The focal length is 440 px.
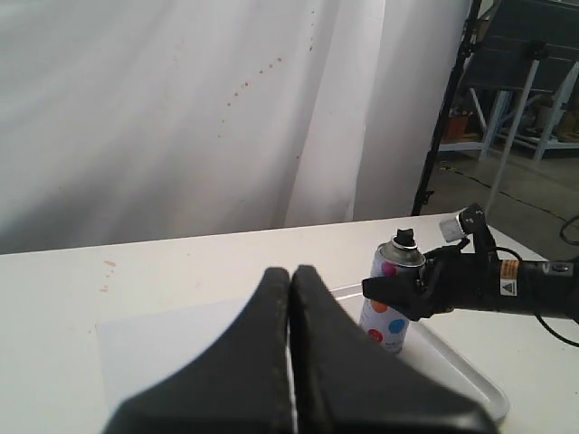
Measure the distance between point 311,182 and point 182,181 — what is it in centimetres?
29.8

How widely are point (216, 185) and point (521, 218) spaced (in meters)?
2.732

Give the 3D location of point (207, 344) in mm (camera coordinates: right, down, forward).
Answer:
(-103, 189, 572)

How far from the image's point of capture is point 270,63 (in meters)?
0.941

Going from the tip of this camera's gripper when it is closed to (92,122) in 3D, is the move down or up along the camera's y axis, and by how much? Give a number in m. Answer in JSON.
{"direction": "up", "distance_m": 0.170}

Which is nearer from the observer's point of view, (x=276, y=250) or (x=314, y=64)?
(x=276, y=250)

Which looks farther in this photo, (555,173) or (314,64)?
(555,173)

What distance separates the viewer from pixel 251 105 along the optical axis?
38.00 inches

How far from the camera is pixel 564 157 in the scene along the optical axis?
4.809 meters

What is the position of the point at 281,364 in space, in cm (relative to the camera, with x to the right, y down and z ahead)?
(-0.1, 2.6, 7.1)

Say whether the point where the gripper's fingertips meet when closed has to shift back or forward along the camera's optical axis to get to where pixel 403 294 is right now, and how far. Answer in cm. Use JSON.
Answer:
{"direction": "forward", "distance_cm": 37.4}

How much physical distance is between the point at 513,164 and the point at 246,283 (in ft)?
14.056

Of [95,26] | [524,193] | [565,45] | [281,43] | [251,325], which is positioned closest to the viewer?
[251,325]

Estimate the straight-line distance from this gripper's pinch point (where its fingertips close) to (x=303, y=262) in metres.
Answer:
0.683

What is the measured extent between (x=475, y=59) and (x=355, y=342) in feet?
4.301

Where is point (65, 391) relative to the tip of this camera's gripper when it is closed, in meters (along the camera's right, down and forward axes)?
(-0.238, 0.175, 0.358)

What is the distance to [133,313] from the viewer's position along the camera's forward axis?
611 millimetres

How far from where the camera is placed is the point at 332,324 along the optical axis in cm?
8.6

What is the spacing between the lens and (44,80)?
2.520 feet

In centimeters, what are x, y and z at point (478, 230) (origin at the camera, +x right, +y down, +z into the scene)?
(19.7, 3.4, 46.5)

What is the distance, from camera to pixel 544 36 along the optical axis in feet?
4.130

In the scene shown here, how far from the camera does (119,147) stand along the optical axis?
871 mm

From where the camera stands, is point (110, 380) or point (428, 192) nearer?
point (110, 380)

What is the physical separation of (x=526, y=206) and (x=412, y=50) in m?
2.687

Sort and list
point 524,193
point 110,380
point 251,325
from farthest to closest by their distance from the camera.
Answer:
point 524,193 → point 110,380 → point 251,325

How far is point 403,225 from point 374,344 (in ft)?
3.129

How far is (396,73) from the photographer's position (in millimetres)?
1088
